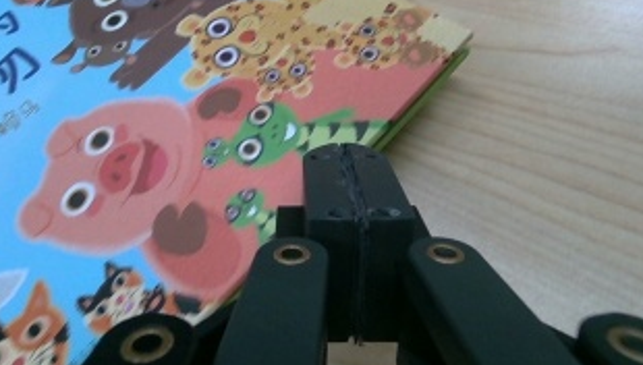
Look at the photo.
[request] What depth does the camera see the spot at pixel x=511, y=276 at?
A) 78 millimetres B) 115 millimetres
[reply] B) 115 millimetres
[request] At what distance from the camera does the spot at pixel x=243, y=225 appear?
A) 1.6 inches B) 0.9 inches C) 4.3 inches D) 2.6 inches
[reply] C) 4.3 inches
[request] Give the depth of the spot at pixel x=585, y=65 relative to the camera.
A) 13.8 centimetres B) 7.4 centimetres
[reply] A) 13.8 centimetres
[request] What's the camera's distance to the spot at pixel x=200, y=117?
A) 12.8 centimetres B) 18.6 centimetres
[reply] A) 12.8 centimetres
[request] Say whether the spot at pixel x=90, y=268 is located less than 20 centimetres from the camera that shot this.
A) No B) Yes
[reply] B) Yes
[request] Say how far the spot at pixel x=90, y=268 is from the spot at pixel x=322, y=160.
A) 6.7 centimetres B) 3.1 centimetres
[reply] A) 6.7 centimetres
